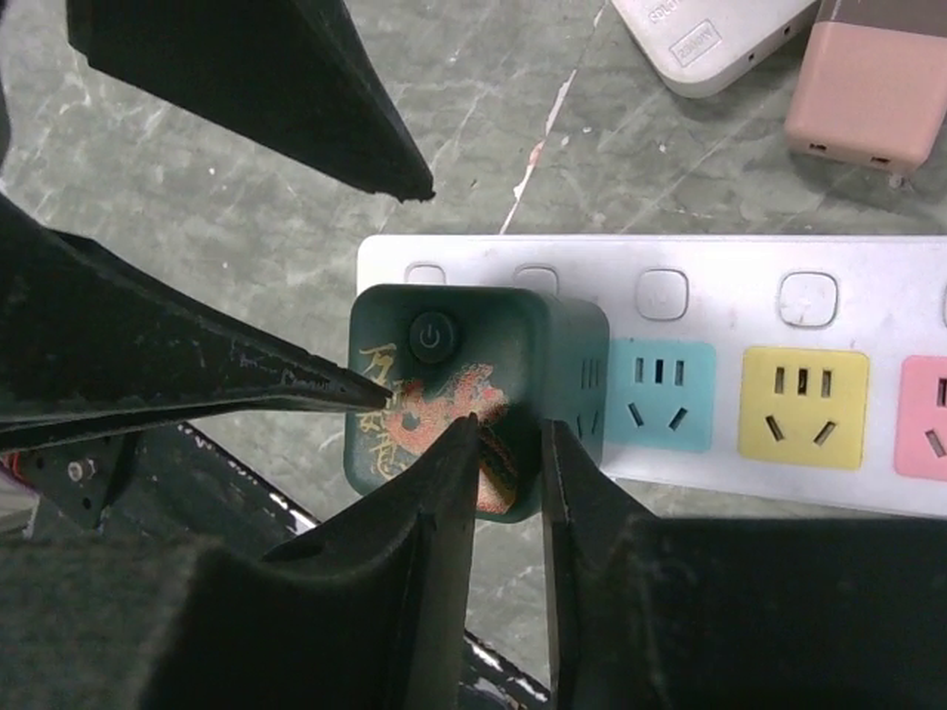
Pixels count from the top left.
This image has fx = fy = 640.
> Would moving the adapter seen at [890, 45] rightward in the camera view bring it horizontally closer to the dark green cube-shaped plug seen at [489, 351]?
no
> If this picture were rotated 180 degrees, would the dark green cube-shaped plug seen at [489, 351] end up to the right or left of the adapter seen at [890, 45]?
right
